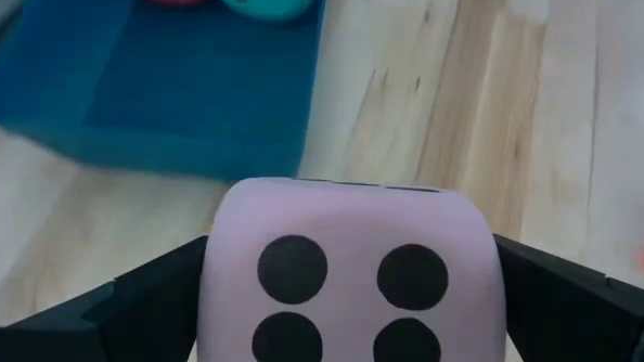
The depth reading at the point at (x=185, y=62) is 28.5 cm.
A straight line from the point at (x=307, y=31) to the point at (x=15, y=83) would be 20.6 cm long.
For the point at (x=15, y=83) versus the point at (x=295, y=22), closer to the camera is the point at (x=15, y=83).
